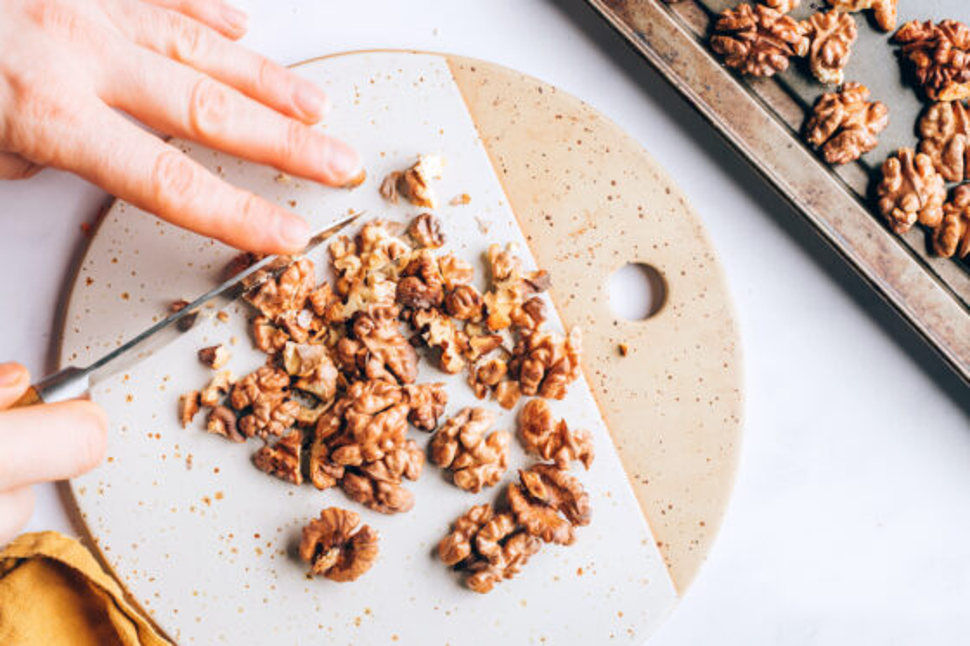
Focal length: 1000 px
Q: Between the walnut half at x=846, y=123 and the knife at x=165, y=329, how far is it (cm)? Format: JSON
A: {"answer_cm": 27.0}
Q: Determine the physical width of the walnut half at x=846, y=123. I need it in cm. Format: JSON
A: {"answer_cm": 2.8}
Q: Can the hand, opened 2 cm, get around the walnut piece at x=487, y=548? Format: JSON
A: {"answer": false}
